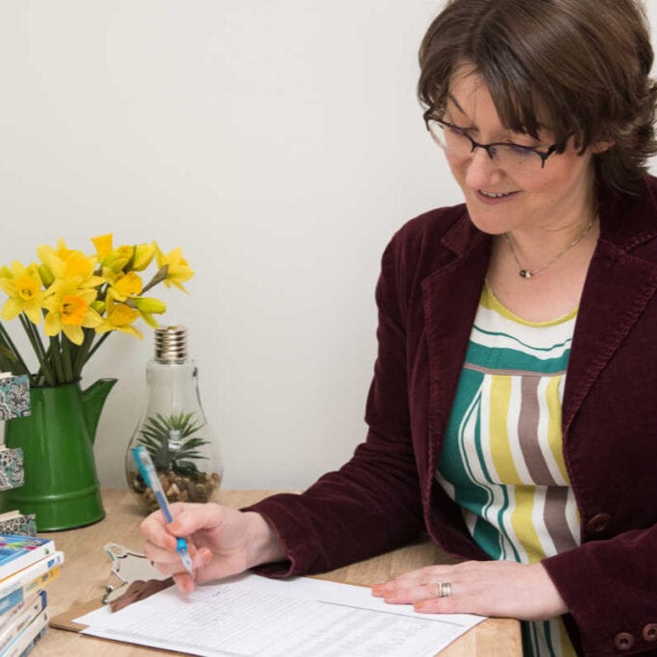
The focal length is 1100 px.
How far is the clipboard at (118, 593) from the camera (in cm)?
132.1
